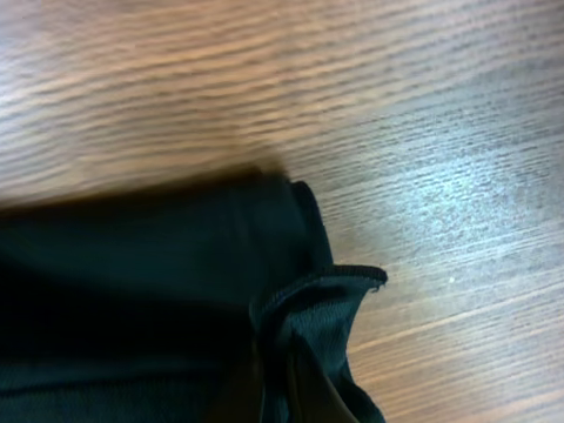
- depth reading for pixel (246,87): 5 in
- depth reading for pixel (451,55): 5 in
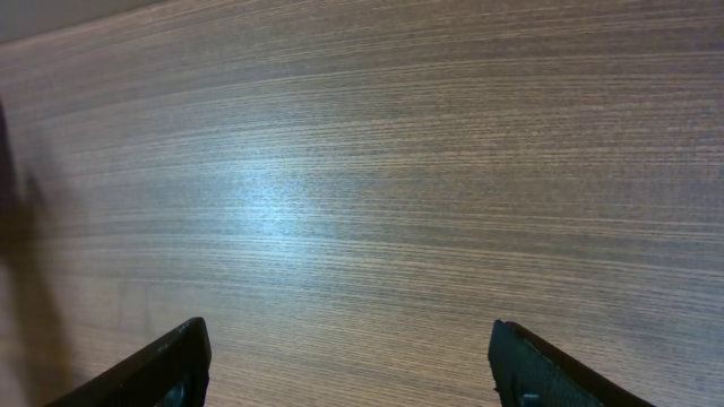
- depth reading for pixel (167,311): 13 in
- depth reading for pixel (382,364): 10 in
